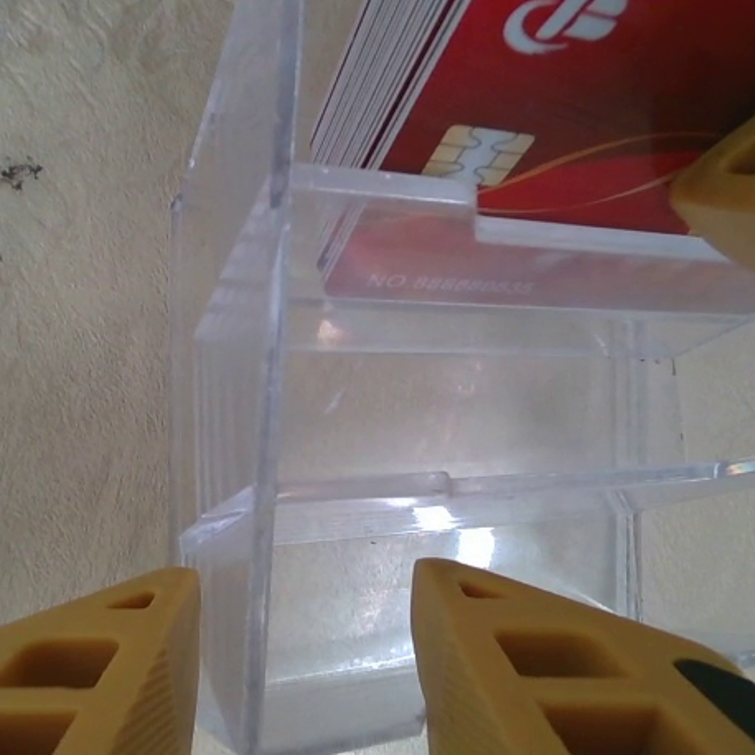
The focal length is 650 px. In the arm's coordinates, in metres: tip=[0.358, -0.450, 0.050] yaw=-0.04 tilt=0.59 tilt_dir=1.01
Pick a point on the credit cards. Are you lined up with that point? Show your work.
Credit cards: at (567, 79)
Where the gripper would land: (254, 545)
Offset right in the picture: about 0.016 m
Offset up in the picture: about 0.061 m
Picture right, in the arm's axes = (cos(yaw), sin(yaw)) = (cos(-0.04), sin(-0.04)) = (0.999, -0.040)
Picture up, in the arm's axes = (-sin(yaw), cos(yaw)) = (0.040, 0.999)
Move = offset right * picture right + offset up * picture up = 0.016 * (0.999, -0.040) + 0.061 * (0.040, 0.999) = (0.018, 0.060) m
New position = tip + move = (0.358, -0.450) + (0.018, 0.060) = (0.376, -0.390) m
Distance to move = sqrt(0.018^2 + 0.060^2) = 0.063 m
Lined up (within 0.02 m)? 0.063 >= 0.02, so no
